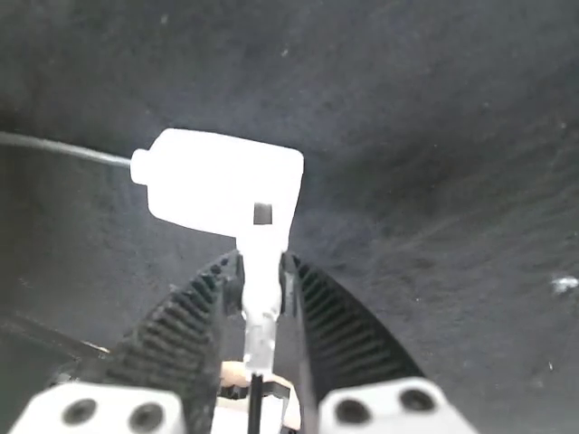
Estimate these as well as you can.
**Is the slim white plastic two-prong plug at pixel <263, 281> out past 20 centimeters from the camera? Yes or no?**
No

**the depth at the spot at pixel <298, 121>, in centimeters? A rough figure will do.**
13 centimeters

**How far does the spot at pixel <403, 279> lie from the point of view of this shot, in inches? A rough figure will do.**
7 inches

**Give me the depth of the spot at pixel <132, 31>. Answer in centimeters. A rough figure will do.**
12 centimeters

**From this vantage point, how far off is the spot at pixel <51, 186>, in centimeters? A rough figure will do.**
16 centimeters

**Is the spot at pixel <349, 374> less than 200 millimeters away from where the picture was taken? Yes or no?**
Yes

